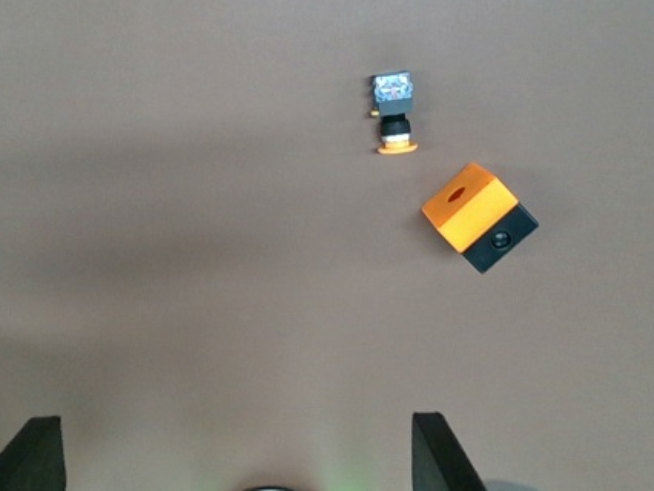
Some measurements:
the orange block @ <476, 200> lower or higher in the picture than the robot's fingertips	Higher.
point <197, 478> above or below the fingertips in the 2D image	Below.
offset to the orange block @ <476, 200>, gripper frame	Right by 8 inches, up by 1 inch, forward by 15 inches.
